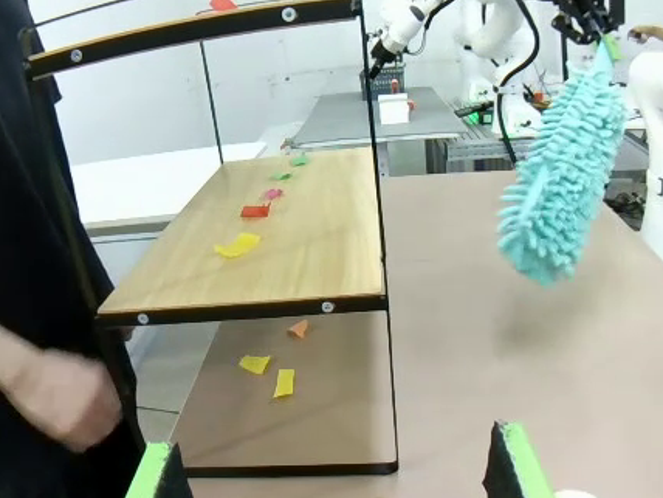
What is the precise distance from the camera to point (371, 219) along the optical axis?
47.4cm

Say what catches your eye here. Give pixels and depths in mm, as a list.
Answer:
- shelf (324, 230): 460 mm

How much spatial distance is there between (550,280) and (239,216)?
31.2cm

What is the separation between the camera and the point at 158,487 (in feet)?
0.369

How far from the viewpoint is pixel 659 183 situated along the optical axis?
2.957ft

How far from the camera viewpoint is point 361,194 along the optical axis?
535 millimetres

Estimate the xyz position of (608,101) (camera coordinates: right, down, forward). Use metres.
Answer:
(0.322, -0.173, 0.585)

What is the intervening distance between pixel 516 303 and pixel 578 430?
22.4 cm

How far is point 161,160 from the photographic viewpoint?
1565mm

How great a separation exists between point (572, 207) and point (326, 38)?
3148 millimetres

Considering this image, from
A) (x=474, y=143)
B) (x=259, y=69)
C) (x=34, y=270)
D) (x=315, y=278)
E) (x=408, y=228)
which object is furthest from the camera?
(x=259, y=69)

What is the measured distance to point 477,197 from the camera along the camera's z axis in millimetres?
977

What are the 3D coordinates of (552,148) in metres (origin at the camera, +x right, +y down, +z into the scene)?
(0.231, -0.107, 0.553)

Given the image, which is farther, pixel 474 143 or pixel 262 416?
pixel 474 143

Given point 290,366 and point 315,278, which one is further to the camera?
point 290,366

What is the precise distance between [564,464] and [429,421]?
0.124 m

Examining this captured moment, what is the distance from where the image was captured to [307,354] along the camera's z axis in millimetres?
585

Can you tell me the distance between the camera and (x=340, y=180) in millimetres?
586
